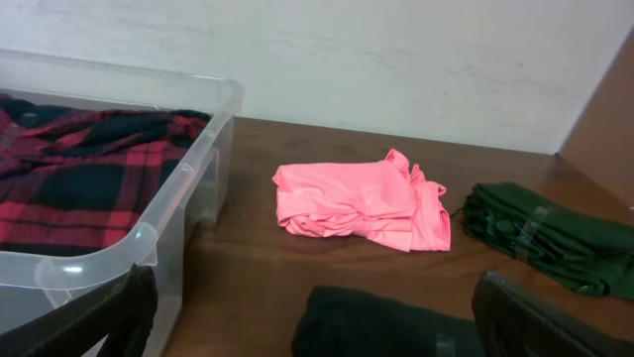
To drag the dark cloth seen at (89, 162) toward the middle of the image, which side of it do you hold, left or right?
right
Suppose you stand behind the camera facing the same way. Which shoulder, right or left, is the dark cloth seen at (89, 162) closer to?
left
